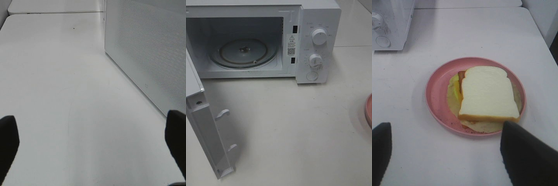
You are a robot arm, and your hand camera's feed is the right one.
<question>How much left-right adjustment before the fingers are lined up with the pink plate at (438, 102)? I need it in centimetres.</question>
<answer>1.2 centimetres left</answer>
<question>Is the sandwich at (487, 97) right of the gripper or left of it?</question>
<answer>right</answer>
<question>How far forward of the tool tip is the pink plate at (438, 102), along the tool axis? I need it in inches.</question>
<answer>11.3 inches</answer>
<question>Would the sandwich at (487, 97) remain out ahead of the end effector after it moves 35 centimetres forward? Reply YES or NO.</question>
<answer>NO</answer>
